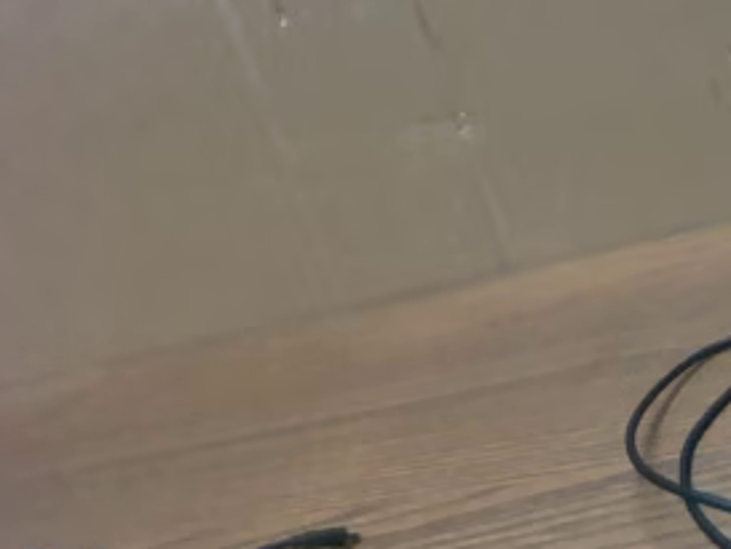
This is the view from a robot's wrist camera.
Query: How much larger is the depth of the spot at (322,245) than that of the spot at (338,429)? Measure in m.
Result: 0.158
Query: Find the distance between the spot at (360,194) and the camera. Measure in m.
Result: 0.669
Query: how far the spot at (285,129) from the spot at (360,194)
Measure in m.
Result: 0.072
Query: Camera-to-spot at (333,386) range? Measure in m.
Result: 0.596
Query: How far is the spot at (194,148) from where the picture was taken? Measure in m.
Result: 0.698
